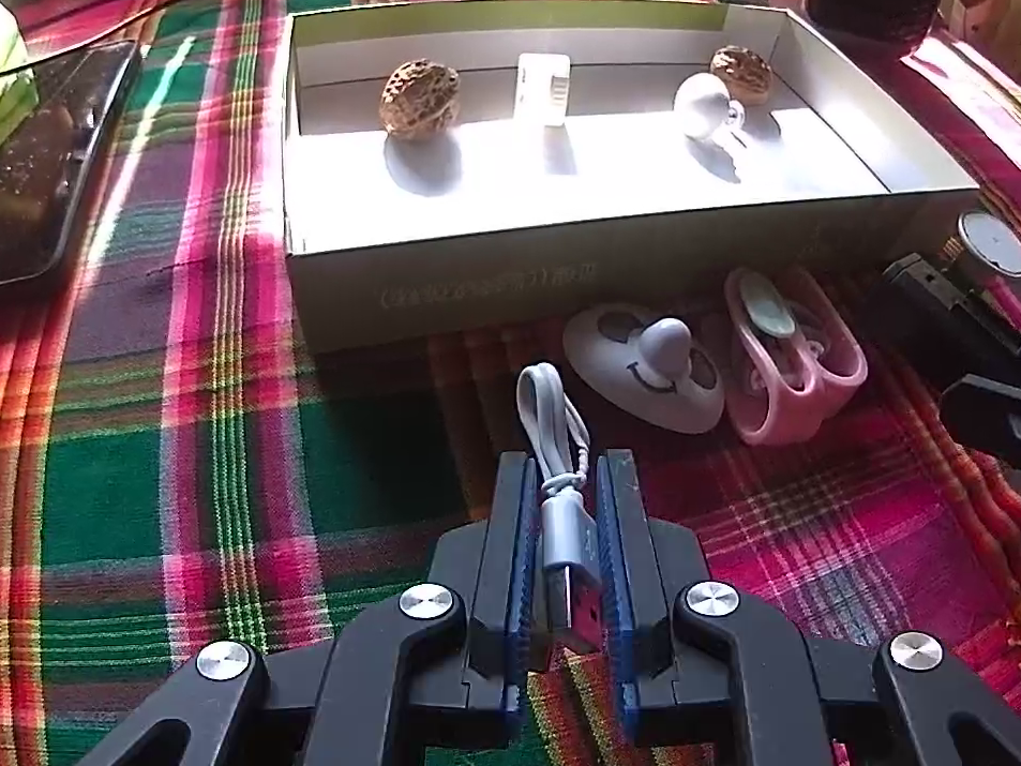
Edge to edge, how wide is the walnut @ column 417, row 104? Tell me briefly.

2.8 cm, roughly.

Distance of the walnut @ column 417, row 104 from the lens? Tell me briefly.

Approximately 22.0 cm.

